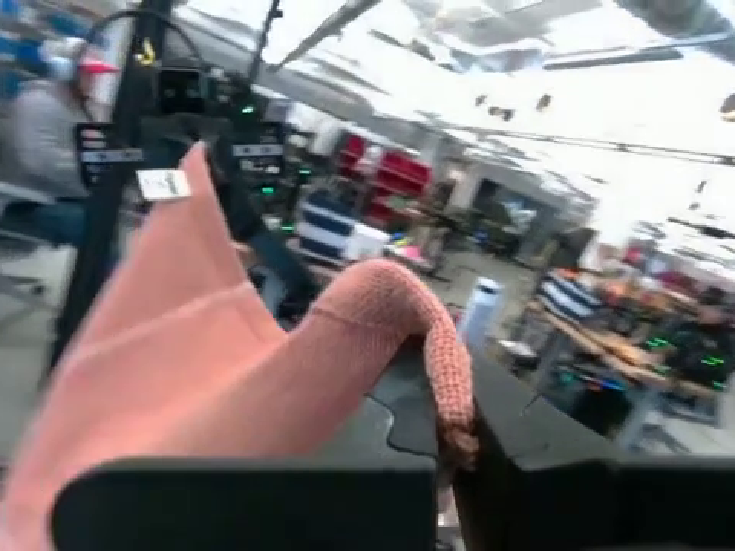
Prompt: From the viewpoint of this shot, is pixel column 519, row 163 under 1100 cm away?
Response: yes

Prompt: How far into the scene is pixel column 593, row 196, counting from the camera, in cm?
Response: about 491.9 cm

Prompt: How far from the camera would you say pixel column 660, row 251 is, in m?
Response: about 4.411 m

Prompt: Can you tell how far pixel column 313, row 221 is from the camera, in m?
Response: about 2.464 m

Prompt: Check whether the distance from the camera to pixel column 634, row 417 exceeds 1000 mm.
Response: yes

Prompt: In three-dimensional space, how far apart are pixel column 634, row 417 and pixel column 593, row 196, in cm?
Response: about 255.0 cm

